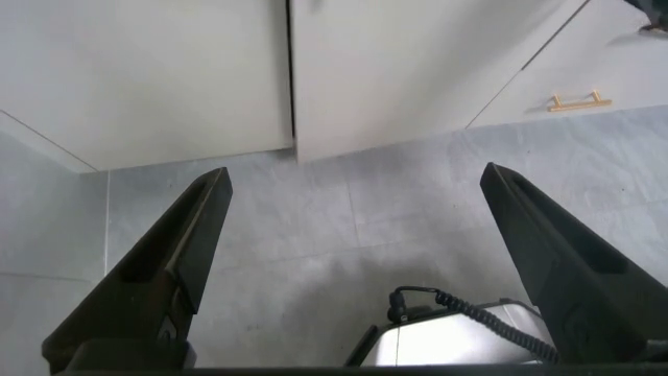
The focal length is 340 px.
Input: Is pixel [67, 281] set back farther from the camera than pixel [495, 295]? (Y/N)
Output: N.
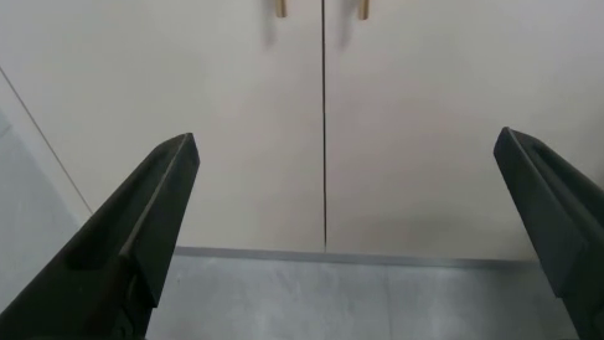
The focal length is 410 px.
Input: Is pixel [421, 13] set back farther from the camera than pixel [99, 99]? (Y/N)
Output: N.
